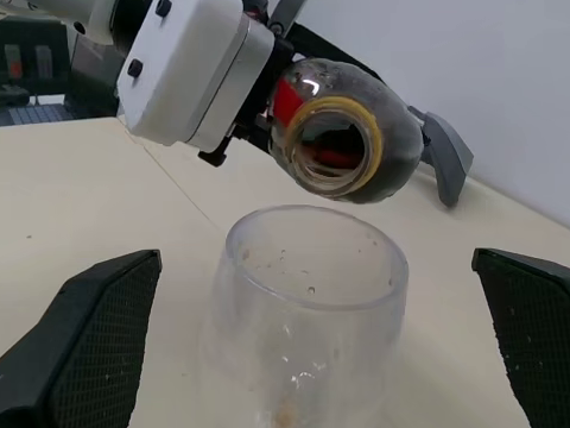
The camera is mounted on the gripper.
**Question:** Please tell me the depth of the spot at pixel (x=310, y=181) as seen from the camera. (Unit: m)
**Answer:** 0.166 metres

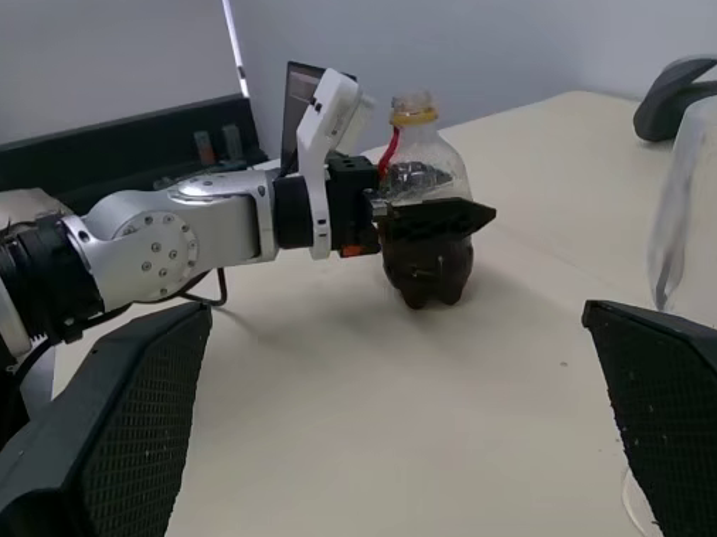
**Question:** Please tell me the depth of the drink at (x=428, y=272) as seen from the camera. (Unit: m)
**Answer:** 0.398 metres

